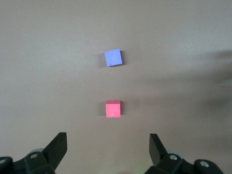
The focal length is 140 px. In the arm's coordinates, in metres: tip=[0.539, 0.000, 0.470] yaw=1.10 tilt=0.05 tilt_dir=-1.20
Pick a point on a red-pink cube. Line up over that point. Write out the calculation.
Red-pink cube: pixel (113, 109)
Going straight down, the gripper lands at: (118, 89)
Gap right in the picture ≈ -0.020 m
Gap up in the picture ≈ -0.078 m
Picture right, in the arm's axes = (cos(yaw), sin(yaw)) = (cos(1.10), sin(1.10)) = (0.454, 0.891)
Picture up, in the arm's axes = (-sin(yaw), cos(yaw)) = (-0.891, 0.454)
Move = gap right * picture right + gap up * picture up = -0.020 * (0.454, 0.891) + (-0.078) * (-0.891, 0.454) = (0.060, -0.053) m
Target = tip + move = (0.539, 0.000) + (0.060, -0.053) = (0.599, -0.053) m
Distance to move = sqrt(0.060^2 + (-0.053)^2) = 0.080 m
Lined up before the move (within 0.02 m)? 0.080 >= 0.02, so no
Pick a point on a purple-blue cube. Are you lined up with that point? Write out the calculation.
Purple-blue cube: pixel (114, 58)
Going straight down, the gripper lands at: (118, 89)
Gap right in the picture ≈ -0.013 m
Gap up in the picture ≈ 0.133 m
Picture right, in the arm's axes = (cos(yaw), sin(yaw)) = (cos(1.10), sin(1.10)) = (0.454, 0.891)
Picture up, in the arm's axes = (-sin(yaw), cos(yaw)) = (-0.891, 0.454)
Move = gap right * picture right + gap up * picture up = -0.013 * (0.454, 0.891) + 0.133 * (-0.891, 0.454) = (-0.124, 0.049) m
Target = tip + move = (0.539, 0.000) + (-0.124, 0.049) = (0.415, 0.049) m
Distance to move = sqrt((-0.124)^2 + 0.049^2) = 0.133 m
Lined up (within 0.02 m)? 0.133 >= 0.02, so no
